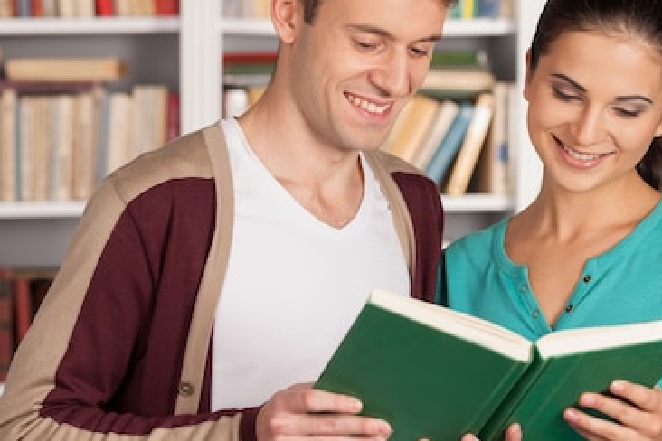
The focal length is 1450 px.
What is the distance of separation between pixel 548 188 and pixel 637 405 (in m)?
0.40

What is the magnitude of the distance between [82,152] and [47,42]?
0.41 meters

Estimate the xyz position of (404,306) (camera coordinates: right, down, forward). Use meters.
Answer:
(0.06, 0.08, 1.29)

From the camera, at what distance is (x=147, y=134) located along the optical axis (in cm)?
355

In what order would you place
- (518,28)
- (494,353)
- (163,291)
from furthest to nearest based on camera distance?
1. (518,28)
2. (163,291)
3. (494,353)

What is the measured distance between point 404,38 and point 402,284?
0.97 feet

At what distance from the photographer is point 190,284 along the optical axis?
1609 millimetres

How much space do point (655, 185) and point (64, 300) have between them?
0.78m

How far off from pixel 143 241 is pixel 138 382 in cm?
17

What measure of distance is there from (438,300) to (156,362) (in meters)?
0.41

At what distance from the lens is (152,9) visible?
11.6 ft

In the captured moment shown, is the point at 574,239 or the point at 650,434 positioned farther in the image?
the point at 574,239

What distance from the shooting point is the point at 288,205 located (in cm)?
167

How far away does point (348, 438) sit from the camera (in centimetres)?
142

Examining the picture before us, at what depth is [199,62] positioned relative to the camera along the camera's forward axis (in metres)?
3.47

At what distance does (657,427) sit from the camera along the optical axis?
1.47m

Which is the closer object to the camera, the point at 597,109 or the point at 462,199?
the point at 597,109

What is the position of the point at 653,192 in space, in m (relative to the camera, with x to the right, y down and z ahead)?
(0.40, -0.03, 1.79)

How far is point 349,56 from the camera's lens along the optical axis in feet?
5.41

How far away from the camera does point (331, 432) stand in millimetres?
1410

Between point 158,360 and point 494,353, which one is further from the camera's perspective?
point 158,360

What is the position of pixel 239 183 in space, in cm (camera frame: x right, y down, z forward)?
(-10, -4, 166)

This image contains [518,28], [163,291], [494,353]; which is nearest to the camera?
[494,353]
